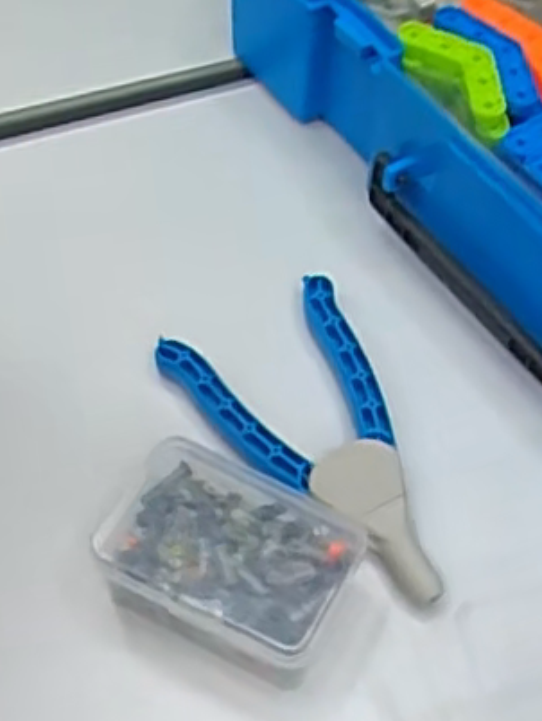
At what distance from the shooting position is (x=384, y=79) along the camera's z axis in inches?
14.61

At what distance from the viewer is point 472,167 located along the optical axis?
0.367m

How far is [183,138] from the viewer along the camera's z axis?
0.451 m

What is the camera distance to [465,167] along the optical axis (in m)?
0.369

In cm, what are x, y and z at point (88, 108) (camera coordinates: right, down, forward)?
(-7.9, -10.9, 45.2)

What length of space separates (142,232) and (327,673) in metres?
0.236

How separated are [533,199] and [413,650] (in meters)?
0.158

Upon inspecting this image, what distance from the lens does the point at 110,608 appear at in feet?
1.060

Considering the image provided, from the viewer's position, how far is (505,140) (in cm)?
35.0

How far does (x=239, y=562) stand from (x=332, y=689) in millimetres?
50

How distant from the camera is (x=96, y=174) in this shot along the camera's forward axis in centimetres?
45.4

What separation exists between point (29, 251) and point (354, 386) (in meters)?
0.188

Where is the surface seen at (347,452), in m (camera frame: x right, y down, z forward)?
(0.026, 0.031, 0.338)

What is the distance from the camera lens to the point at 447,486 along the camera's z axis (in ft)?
1.206

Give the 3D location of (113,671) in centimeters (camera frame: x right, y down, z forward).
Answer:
(-4.9, 9.7, 31.2)

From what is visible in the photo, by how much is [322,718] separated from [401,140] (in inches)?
8.40

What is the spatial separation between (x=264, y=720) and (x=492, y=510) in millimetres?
112

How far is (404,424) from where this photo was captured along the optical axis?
1.270 feet
